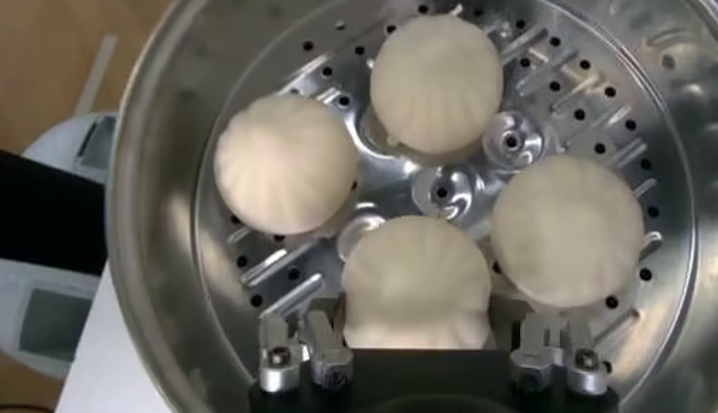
Input: From the camera's point of view, which is nearer: point [21, 105] or the others at [286, 161]?
Output: the others at [286, 161]
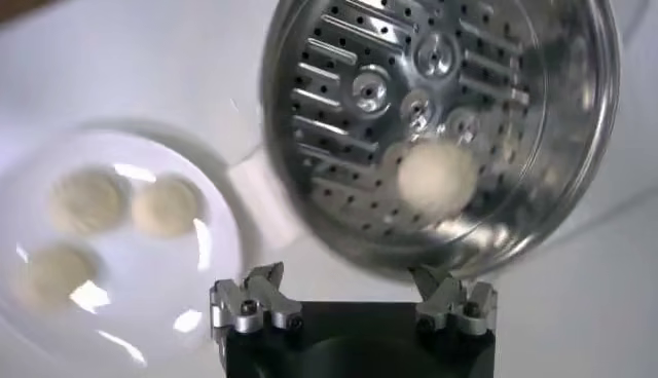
Input: From the camera's point of view, which is nearer: point [161, 55] or the steamer at [576, 165]?
Output: the steamer at [576, 165]
